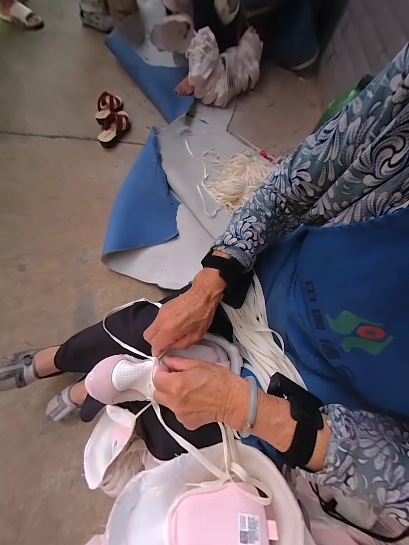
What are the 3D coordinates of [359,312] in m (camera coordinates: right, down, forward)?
(0.175, 0.045, 0.244)

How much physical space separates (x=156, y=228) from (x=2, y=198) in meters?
0.669

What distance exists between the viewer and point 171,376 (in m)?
0.275

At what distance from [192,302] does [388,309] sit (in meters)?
0.224

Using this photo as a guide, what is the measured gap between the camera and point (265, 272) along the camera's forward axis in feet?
1.291

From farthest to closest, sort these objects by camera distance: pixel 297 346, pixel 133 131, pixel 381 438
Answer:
1. pixel 133 131
2. pixel 297 346
3. pixel 381 438

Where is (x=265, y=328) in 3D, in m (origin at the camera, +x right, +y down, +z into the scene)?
(0.107, 0.098, 0.381)

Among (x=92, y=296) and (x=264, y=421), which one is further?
(x=92, y=296)

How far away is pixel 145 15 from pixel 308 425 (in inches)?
93.37

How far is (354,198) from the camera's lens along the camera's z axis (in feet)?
0.797

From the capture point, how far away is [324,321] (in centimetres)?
29.3

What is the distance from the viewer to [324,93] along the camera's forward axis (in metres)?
1.291

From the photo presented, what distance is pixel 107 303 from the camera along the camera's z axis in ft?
2.508

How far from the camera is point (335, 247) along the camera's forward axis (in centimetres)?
25.4

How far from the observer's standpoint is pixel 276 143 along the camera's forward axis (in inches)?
45.28

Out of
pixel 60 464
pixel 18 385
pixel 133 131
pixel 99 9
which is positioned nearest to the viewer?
pixel 18 385

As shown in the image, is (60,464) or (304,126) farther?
(304,126)

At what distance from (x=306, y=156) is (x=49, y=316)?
844mm

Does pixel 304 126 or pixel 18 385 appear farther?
pixel 304 126

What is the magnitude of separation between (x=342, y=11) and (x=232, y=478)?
2.302m

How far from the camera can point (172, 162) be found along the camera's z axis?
3.124ft

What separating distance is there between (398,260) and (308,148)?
173 mm

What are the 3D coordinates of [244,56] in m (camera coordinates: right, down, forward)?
(0.218, -1.169, 1.174)
